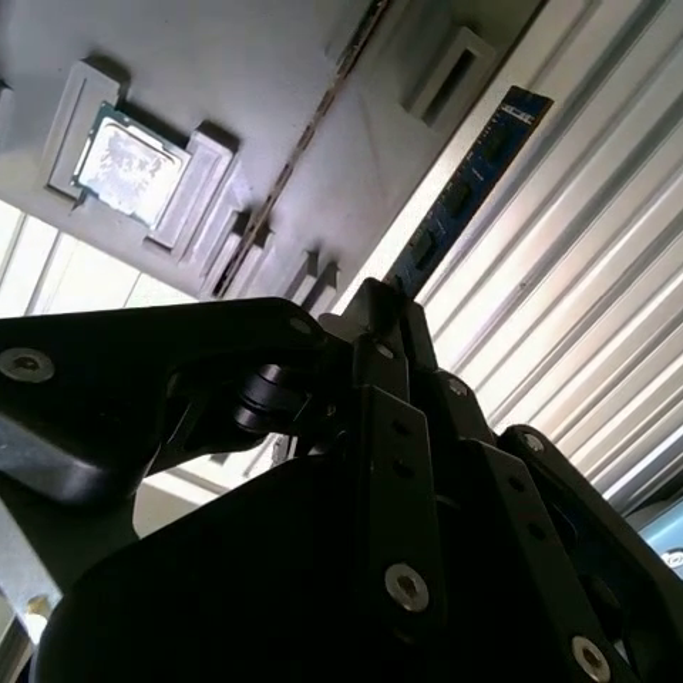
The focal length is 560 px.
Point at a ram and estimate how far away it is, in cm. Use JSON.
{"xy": [471, 178], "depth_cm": 14.3}
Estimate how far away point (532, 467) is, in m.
0.108
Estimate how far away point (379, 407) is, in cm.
9.4
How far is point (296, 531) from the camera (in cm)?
7.6
